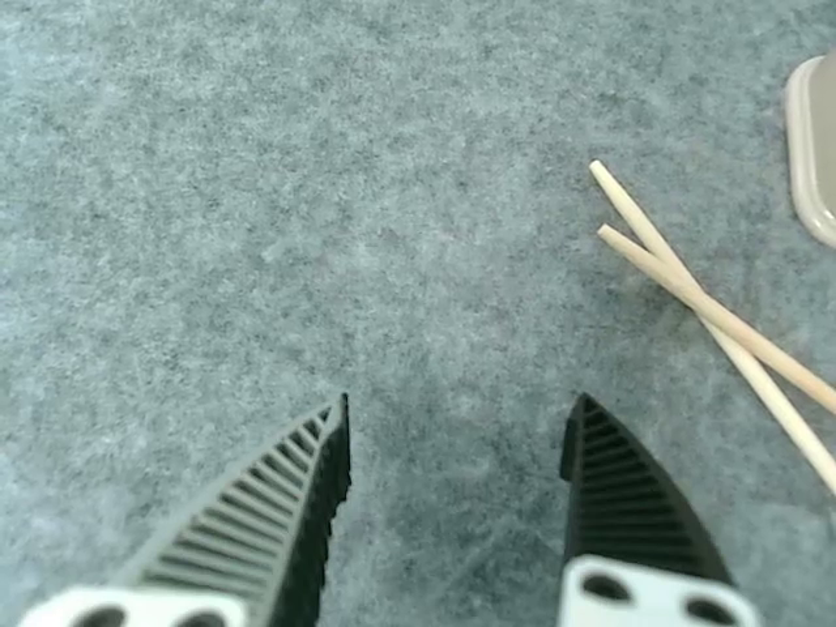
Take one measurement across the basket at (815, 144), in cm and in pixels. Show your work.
Physical size ~ 5.0 cm
Opposite edges: (810, 59), (810, 231)
Size in pixels = 231 - 59 = 172 px
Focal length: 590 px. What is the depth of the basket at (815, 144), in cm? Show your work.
Distance from the camera = focal length * physical size / size in pixels = 590 * 5.0 / 172 = 17.2 cm
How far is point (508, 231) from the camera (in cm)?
16.2
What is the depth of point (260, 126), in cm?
16.7
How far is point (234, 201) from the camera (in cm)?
16.3
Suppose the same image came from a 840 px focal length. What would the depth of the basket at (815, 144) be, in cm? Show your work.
Distance from the camera = focal length * physical size / size in pixels = 840 * 5.0 / 172 = 24.4 cm
